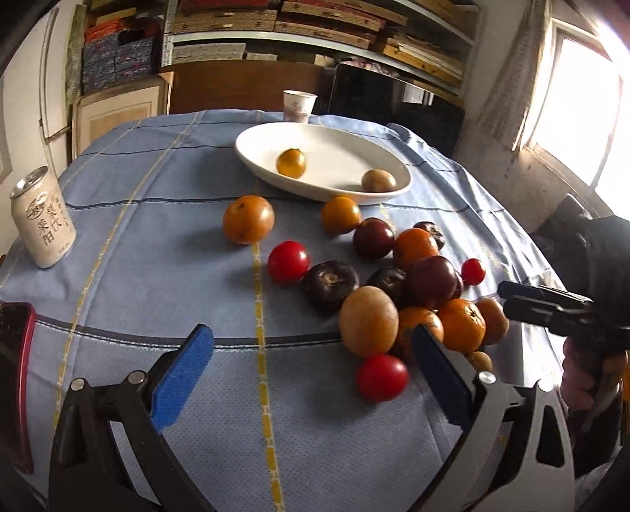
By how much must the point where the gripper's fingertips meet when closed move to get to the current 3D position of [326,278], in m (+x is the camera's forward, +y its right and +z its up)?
(0.047, 0.011, 0.021)

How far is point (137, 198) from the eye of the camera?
0.757 ft

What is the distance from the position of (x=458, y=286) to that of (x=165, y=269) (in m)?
0.246

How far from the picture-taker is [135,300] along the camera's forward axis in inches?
5.91

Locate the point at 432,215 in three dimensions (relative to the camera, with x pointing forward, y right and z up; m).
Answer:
(0.323, 0.178, 0.066)

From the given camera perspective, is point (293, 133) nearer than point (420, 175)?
Yes

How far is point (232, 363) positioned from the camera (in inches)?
5.44

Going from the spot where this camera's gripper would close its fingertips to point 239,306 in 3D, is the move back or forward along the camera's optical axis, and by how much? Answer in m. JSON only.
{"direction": "forward", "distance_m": 0.038}

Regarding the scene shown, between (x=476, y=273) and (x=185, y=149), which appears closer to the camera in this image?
(x=476, y=273)

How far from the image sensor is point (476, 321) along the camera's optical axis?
0.148 metres

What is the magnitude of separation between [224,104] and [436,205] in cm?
120.3

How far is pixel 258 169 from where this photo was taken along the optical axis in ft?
0.801

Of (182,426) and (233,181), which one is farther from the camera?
(233,181)

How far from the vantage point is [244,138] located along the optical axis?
30.9 centimetres

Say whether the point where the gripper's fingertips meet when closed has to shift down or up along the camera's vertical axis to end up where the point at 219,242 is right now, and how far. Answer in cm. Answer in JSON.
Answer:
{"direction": "up", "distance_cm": 5.0}

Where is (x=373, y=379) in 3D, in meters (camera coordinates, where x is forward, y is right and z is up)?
(0.124, 0.036, -0.068)

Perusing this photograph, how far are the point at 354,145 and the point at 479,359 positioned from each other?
0.395 meters

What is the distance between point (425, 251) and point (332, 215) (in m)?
0.092

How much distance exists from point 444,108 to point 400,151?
1.181 meters

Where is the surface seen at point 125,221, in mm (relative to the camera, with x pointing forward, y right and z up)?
(202, -201, 41)

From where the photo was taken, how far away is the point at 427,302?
0.517 feet

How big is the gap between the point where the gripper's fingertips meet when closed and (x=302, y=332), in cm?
3.8

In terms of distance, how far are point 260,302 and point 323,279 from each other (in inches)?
1.96

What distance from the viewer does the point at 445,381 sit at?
71mm

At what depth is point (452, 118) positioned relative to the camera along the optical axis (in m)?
1.230

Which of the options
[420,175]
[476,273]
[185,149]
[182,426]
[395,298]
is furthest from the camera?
[420,175]

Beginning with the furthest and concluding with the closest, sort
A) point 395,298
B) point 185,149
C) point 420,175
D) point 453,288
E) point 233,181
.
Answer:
point 420,175 > point 185,149 > point 233,181 > point 395,298 > point 453,288
